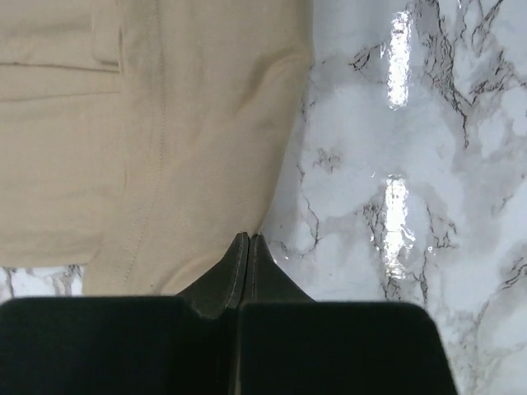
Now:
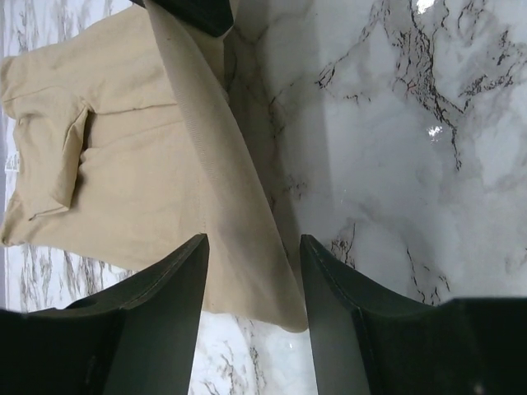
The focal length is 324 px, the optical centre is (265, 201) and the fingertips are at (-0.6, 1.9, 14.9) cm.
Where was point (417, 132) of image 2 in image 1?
[438, 118]
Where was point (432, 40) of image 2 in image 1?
[453, 47]
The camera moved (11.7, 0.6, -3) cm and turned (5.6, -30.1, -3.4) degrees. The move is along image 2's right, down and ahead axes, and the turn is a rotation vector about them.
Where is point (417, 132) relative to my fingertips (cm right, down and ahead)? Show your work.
In image 1: (438, 118)
Lens distortion: small
With the camera's turn undone = (438, 118) rotated by (-5.6, 30.1, 3.4) degrees = (784, 132)
Parallax in x = 784 - 417 = 367 px
Pixels from centre = 784 - 265 = 519 px
Depth = (focal length * move right - pixels from centre * move ahead) / parallax = (324 * 11.7 - 519 * (-3)) / 367 = (3790.8 - (-1557)) / 367 = 5347.8 / 367 = 14.6 cm
Right of the camera = (x - centre x) * depth / focal length = (417 - 265) * 14.6 / 324 = 6.8 cm
Down from the camera = (y - centre y) * depth / focal length = (132 - 201) * 14.6 / 324 = -3.1 cm
Offset = (right, down, depth) - fingertips = (6.8, -3.1, 14.6) - (-0.6, 1.9, 14.9) = (7.4, -5.0, -0.3) cm
Would closing now pinch that exact spot? no
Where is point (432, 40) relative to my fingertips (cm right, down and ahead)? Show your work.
In image 1: (453, 47)
Lens distortion: small
With the camera's turn undone = (453, 47) rotated by (-5.6, 30.1, 3.4) degrees = (820, 16)
Parallax in x = 820 - 432 = 388 px
Pixels from centre = 820 - 265 = 555 px
Depth = (focal length * move right - pixels from centre * move ahead) / parallax = (324 * 11.7 - 555 * (-3)) / 388 = (3790.8 - (-1665)) / 388 = 5455.8 / 388 = 14.1 cm
Right of the camera ≈ 7.4 cm
Down from the camera ≈ -7.2 cm
Offset = (right, down, depth) - fingertips = (7.4, -7.2, 14.1) - (-0.6, 1.9, 14.9) = (8.0, -9.1, -0.8) cm
Would closing now pinch that exact spot? no
